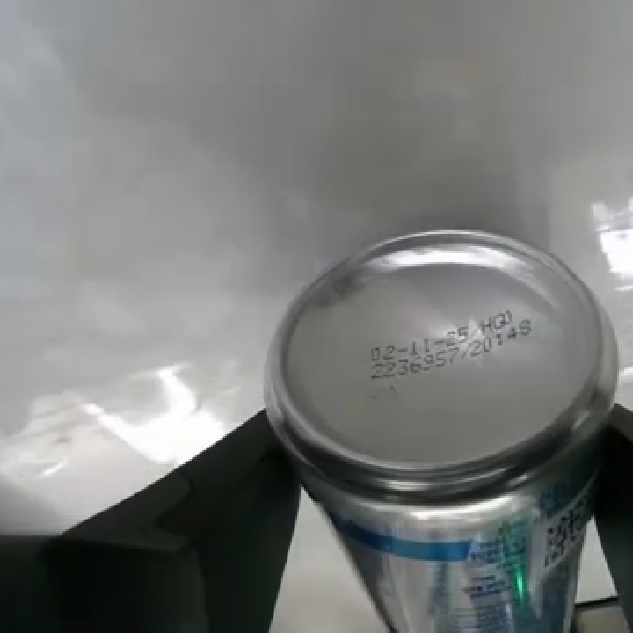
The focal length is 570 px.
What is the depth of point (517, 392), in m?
0.077
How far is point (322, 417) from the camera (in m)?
0.079
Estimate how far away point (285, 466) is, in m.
0.086
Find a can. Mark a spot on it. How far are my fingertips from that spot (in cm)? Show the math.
Where the fingertips would meet: pixel (428, 421), depth ≈ 11.0 cm
Can: pixel (443, 361), depth ≈ 8.3 cm
Forward = object depth - fingertip depth = 8.3 - 11.0 = -2.7 cm
Right of the fingertips ≈ 0.0 cm
Down from the fingertips ≈ -1.3 cm
Total distance = √(forward² + right² + down²) = √((-2.7)² + 0.0² + (-1.3)²) = 3.0 cm
